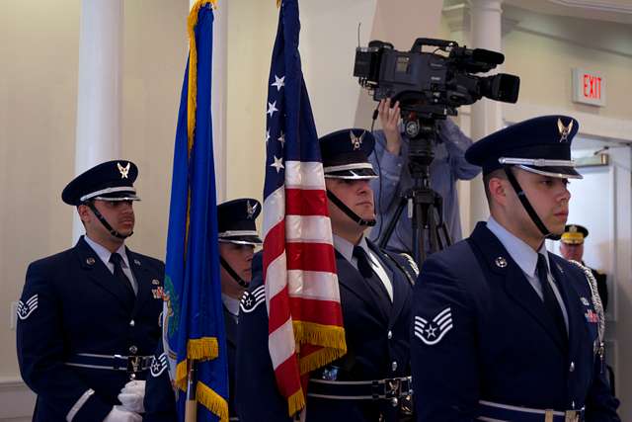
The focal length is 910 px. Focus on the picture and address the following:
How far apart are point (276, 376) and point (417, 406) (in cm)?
53

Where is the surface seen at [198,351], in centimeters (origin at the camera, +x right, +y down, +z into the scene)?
(-37, 44, 288)

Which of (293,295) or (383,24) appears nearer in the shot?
(293,295)

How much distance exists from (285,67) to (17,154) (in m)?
2.68

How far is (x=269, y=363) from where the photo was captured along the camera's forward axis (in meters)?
2.46

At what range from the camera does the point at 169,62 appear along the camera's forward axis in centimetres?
557

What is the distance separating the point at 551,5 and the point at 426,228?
345 cm

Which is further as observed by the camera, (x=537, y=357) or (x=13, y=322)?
(x=13, y=322)

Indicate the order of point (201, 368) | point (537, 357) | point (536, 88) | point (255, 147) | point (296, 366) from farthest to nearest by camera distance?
point (536, 88), point (255, 147), point (201, 368), point (296, 366), point (537, 357)

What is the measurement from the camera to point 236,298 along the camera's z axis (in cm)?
314

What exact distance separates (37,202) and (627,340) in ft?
17.6

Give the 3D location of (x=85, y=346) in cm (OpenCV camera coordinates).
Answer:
(-87, 51, 343)

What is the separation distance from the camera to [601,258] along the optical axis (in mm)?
8273

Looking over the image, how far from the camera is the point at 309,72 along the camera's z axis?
5180mm

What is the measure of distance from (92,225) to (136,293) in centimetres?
32

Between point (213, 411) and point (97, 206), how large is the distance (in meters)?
1.16

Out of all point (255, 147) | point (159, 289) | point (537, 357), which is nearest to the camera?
point (537, 357)

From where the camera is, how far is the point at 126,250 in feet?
12.3

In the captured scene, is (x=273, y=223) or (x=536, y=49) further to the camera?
(x=536, y=49)

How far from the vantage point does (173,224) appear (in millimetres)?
3068

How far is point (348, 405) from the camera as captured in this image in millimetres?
2432

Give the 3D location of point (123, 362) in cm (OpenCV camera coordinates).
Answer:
(-72, 57, 345)

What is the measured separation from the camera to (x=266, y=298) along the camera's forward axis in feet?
8.36
